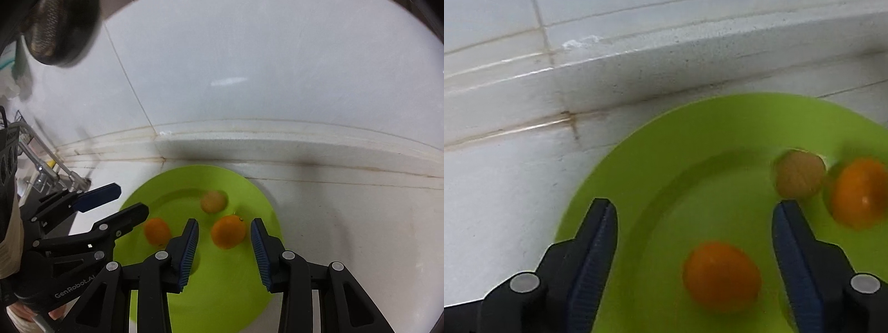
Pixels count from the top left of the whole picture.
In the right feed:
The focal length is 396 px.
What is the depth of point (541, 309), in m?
0.073
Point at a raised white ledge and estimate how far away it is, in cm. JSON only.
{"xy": [635, 71], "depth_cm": 23.8}
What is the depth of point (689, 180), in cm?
20.9
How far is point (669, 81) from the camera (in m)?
0.252
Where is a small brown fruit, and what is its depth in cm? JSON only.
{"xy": [800, 174], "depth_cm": 20.1}
